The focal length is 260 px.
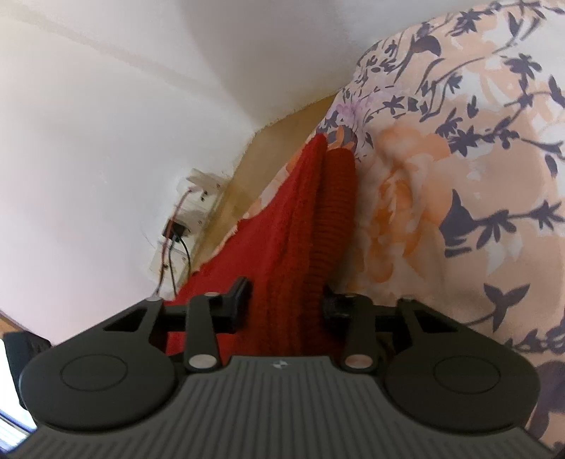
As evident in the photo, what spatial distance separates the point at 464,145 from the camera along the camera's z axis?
4.20 inches

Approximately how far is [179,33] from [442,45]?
0.360 meters

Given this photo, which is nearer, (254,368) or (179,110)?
(254,368)

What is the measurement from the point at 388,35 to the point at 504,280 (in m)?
0.216

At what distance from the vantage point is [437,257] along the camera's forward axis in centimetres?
10.2

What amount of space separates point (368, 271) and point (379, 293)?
17 mm

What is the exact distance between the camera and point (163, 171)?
0.561m

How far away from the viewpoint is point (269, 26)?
0.241 m

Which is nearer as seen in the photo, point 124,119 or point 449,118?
point 449,118

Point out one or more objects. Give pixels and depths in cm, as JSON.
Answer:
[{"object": "white wall", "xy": [106, 124], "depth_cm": 48.5}, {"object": "socket", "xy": [201, 184], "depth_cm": 57.3}, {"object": "bedsheet", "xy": [459, 177], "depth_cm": 10.4}]

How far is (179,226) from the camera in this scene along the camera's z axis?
524 mm

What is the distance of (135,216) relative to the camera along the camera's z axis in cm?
55.0

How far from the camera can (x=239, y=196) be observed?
0.489 meters

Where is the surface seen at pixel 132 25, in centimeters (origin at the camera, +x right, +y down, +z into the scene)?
(-25.1, -33.0, 29.9)

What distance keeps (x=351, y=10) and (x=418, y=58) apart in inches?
3.42

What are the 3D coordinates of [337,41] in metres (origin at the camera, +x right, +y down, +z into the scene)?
(0.057, -0.185, 0.224)

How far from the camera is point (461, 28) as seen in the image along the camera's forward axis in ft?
0.341

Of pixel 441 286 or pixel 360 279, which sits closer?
pixel 441 286
